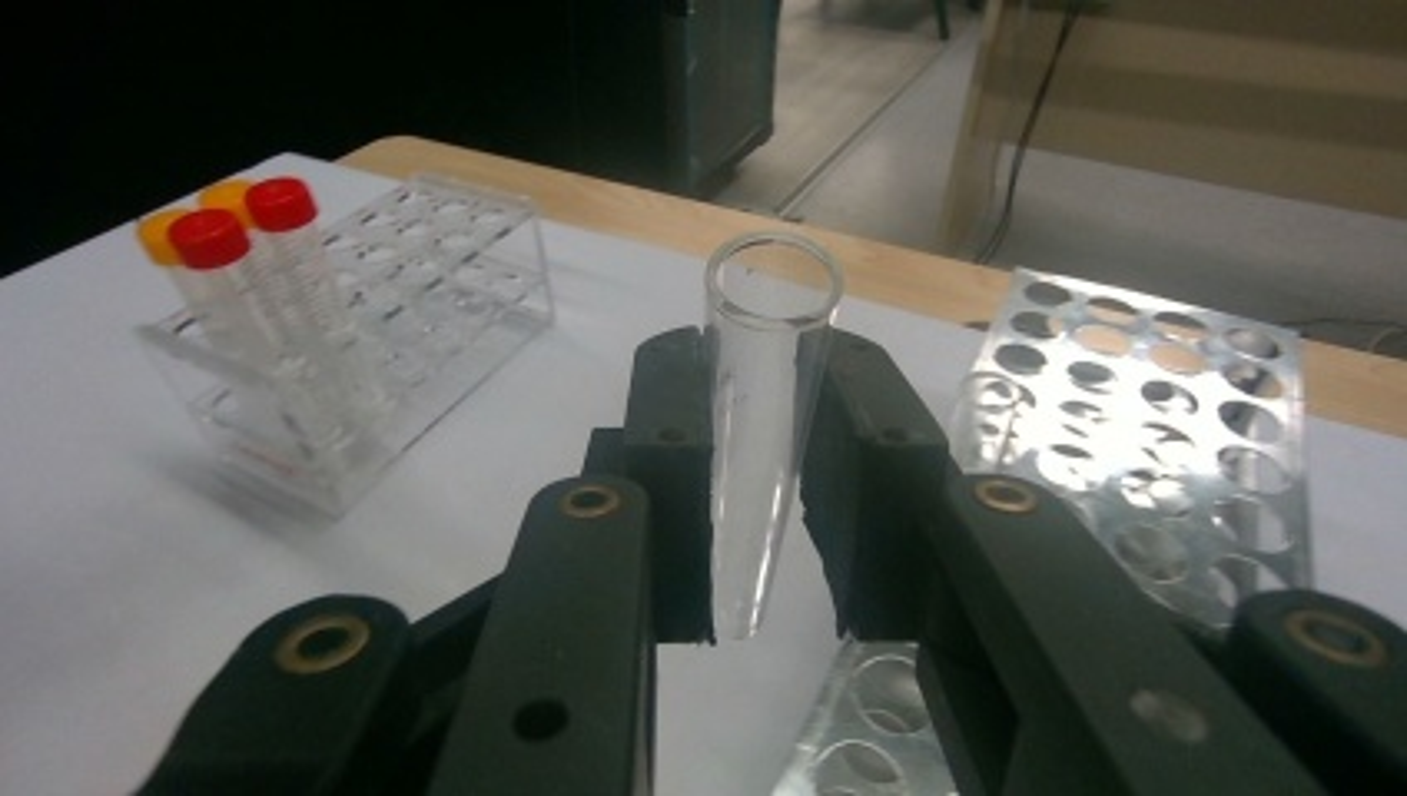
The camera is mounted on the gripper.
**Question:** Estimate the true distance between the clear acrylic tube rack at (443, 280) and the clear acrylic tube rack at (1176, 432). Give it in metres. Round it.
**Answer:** The 3D distance between the clear acrylic tube rack at (443, 280) and the clear acrylic tube rack at (1176, 432) comes to 0.28 m.

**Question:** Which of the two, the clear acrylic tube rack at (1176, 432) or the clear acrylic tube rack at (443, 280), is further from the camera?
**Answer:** Seen from the camera, of the clear acrylic tube rack at (1176, 432) and the clear acrylic tube rack at (443, 280) the further one is the clear acrylic tube rack at (443, 280).

